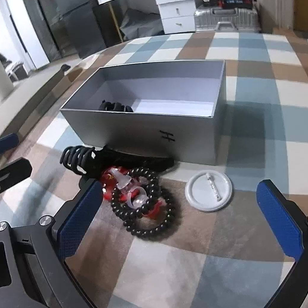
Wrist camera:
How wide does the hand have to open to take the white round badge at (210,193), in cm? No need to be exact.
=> Edge to edge, the white round badge at (210,193) spans 4 centimetres.
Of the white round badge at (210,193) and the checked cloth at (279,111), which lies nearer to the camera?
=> Between the white round badge at (210,193) and the checked cloth at (279,111), the one more in the foreground is the white round badge.
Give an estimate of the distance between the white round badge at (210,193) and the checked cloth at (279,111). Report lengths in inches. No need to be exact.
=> The segment joining the white round badge at (210,193) and the checked cloth at (279,111) has a length of 6 inches.
